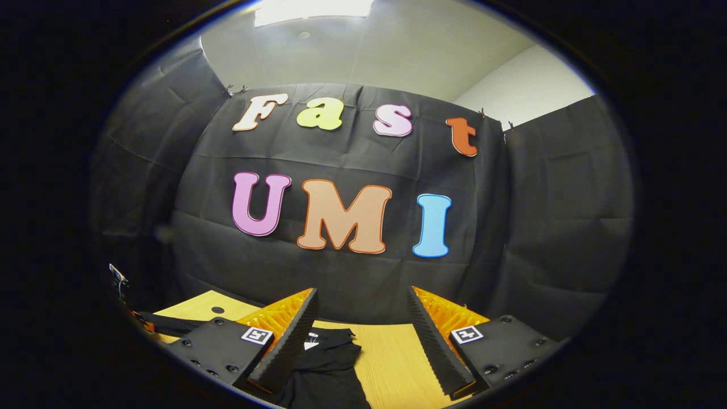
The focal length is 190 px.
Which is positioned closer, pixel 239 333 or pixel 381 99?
pixel 239 333

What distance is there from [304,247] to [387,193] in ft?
1.46

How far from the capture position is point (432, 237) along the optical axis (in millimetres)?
808

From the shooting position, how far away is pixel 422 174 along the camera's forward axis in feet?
2.74

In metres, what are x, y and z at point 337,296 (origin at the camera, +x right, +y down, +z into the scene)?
(-0.092, 0.368, 0.755)

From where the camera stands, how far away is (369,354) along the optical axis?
1.498 ft

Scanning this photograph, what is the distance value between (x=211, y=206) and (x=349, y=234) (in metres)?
0.73

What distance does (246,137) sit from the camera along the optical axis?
782mm

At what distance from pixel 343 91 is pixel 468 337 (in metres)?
1.25

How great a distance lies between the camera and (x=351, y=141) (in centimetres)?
83.0

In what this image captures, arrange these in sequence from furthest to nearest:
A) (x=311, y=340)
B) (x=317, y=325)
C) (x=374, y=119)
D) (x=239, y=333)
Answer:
1. (x=374, y=119)
2. (x=317, y=325)
3. (x=311, y=340)
4. (x=239, y=333)

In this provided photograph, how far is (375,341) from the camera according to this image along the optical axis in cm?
55.2

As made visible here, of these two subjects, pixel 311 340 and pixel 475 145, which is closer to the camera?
pixel 311 340

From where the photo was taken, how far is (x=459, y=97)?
1.68 meters

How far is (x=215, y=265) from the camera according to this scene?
70.4 cm

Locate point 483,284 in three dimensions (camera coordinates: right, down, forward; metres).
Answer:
(0.712, 0.405, 0.840)

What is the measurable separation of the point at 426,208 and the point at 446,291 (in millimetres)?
479

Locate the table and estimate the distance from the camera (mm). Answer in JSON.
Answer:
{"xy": [392, 352], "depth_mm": 477}
